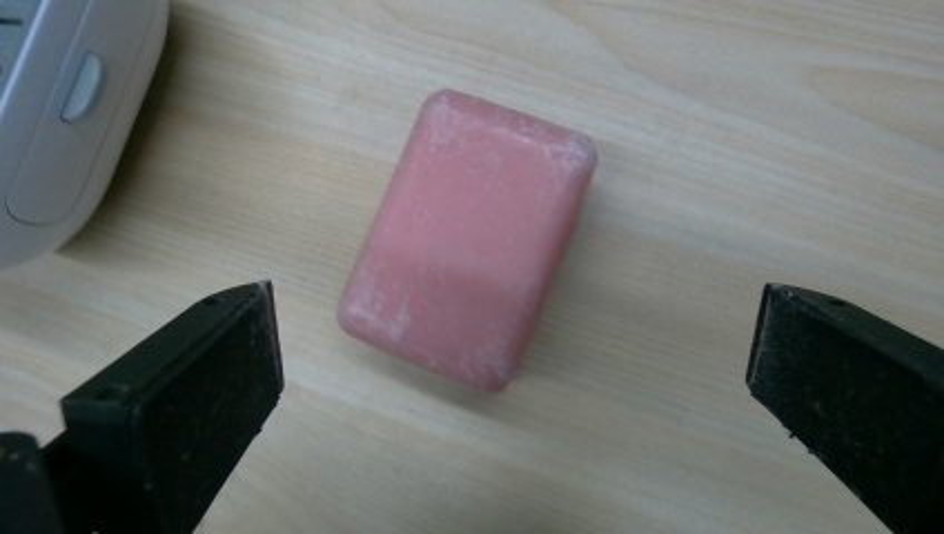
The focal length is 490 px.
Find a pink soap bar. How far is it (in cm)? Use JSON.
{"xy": [468, 239], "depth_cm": 13.1}
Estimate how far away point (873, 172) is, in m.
0.15
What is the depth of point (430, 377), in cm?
15.8
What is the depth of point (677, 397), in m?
0.15
